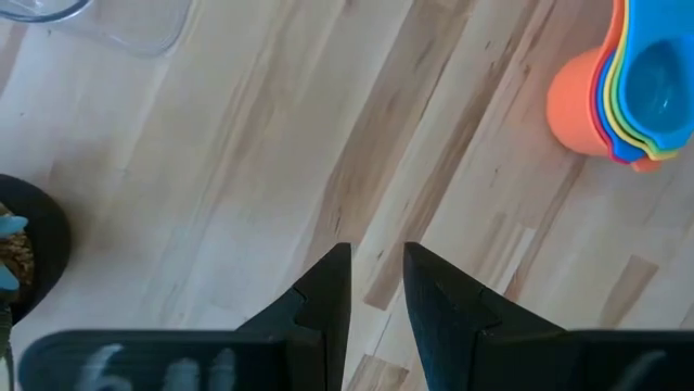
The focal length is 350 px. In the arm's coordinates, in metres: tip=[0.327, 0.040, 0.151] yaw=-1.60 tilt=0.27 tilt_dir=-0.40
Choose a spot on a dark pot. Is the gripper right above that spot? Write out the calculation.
Dark pot: pixel (25, 200)
Where the gripper would land: (342, 203)
Offset right in the picture ≈ -0.195 m
Offset up in the picture ≈ 0.009 m
Picture right, in the arm's axes = (cos(yaw), sin(yaw)) = (cos(-1.60), sin(-1.60)) = (-0.029, -1.000)
Picture up, in the arm's axes = (-sin(yaw), cos(yaw)) = (1.000, -0.029)
Move = offset right × picture right + offset up × picture up = -0.195 × (-0.029, -1.000) + 0.009 × (1.000, -0.029) = (0.015, 0.195) m
Goal = tip + move = (0.327, 0.040) + (0.015, 0.195) = (0.342, 0.235) m
Length of the move = √(0.015² + 0.195²) = 0.196 m
Lined up (within 0.02 m)? 0.196 ≥ 0.02, so no
